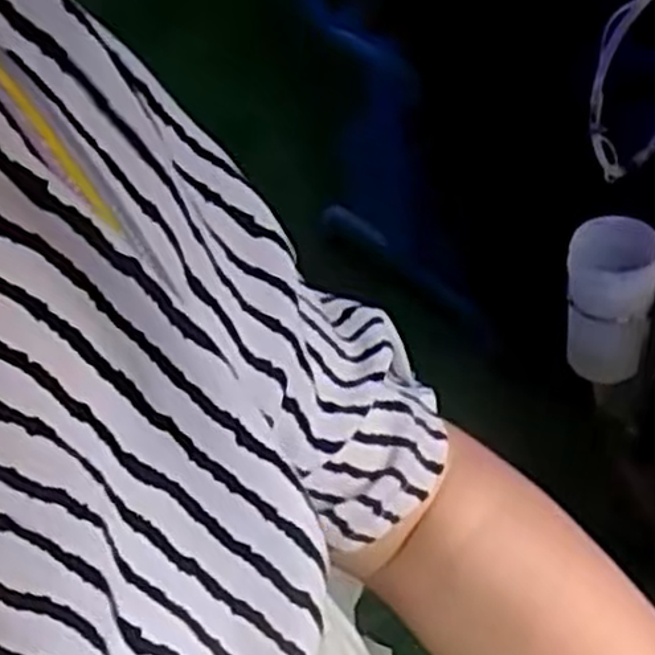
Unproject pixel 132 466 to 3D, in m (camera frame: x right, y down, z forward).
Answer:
(-0.046, 0.033, 0.239)

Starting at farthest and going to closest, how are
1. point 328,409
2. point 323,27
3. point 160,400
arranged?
point 323,27, point 328,409, point 160,400

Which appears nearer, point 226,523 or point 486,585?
point 226,523

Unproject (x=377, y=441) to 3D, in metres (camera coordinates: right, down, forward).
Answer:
(0.016, 0.037, 0.328)

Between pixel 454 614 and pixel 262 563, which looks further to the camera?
pixel 454 614

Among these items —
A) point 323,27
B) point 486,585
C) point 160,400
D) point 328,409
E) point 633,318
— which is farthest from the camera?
point 323,27

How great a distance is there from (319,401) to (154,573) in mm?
80

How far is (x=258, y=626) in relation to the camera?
0.253m

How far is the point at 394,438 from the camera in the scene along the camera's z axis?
0.331m

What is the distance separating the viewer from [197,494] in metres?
0.247

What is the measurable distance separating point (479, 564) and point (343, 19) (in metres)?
1.022

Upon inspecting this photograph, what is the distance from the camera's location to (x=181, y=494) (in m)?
0.246

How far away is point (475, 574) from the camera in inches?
13.27

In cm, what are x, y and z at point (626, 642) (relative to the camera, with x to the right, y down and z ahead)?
(9.8, 10.3, 32.0)

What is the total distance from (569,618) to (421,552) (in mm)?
57

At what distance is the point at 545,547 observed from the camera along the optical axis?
34.0 cm

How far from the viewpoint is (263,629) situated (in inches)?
9.96

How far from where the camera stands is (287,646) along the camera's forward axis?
25.4 centimetres

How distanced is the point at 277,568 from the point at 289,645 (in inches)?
0.79

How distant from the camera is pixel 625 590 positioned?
0.341m

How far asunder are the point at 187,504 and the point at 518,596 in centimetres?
13.7

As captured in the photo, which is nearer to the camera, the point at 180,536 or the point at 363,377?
the point at 180,536

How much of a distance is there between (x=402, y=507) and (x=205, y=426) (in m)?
0.118
